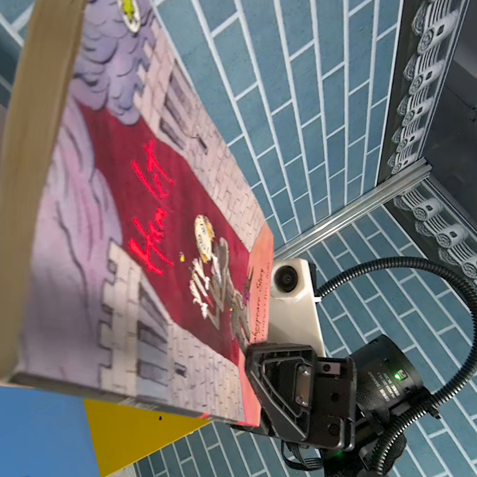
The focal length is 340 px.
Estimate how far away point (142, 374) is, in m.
0.10
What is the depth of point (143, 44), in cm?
11.8
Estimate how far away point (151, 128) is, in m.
0.12
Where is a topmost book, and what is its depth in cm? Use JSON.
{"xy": [134, 234], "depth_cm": 10.5}
